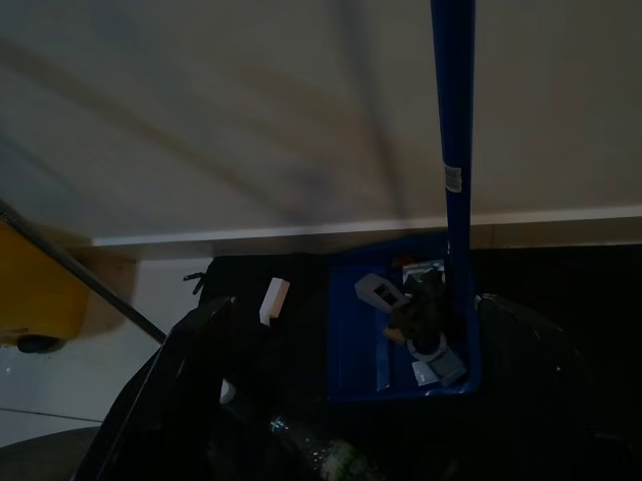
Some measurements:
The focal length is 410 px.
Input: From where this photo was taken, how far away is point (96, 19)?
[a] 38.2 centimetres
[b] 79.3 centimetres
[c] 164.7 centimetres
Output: [a] 38.2 centimetres
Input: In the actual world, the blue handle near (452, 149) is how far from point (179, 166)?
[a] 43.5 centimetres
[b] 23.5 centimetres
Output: [a] 43.5 centimetres
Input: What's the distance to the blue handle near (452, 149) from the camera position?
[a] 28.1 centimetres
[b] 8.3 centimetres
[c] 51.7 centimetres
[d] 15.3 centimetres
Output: [a] 28.1 centimetres
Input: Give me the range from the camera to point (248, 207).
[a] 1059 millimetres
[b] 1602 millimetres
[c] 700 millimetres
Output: [c] 700 millimetres
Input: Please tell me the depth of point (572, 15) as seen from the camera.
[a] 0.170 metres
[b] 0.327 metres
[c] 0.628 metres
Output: [b] 0.327 metres
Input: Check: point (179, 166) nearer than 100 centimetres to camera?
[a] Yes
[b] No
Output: [a] Yes
